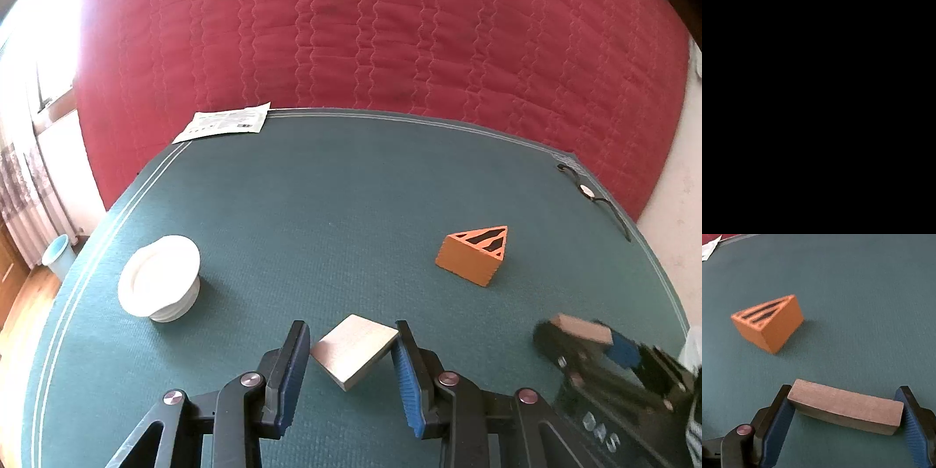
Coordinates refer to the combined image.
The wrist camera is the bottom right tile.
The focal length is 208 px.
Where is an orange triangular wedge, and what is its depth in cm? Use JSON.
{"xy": [773, 326], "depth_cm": 14.8}
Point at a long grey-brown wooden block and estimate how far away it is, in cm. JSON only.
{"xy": [847, 410], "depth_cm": 9.8}
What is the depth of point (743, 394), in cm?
13.8
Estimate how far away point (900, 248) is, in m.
0.256
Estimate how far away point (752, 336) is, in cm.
15.5
